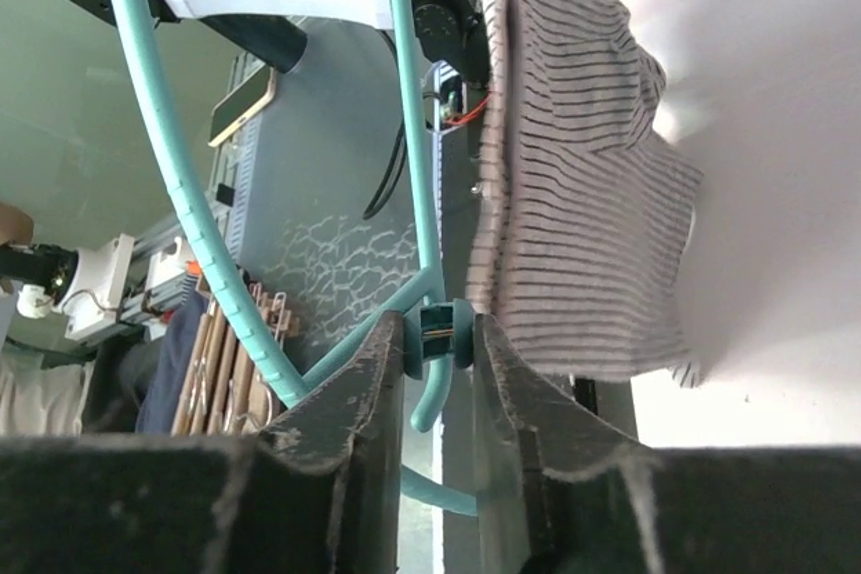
Q: From the jaws, how far left or right is the striped cloth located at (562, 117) (centimeters)? No need to be exact. Format: JSON Count right as positive.
A: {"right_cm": 5}
Q: How far is it, along the gripper's heading, from the fingertips to the striped cloth (centimeters)? No need to be exact. Format: JSON
A: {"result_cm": 11}
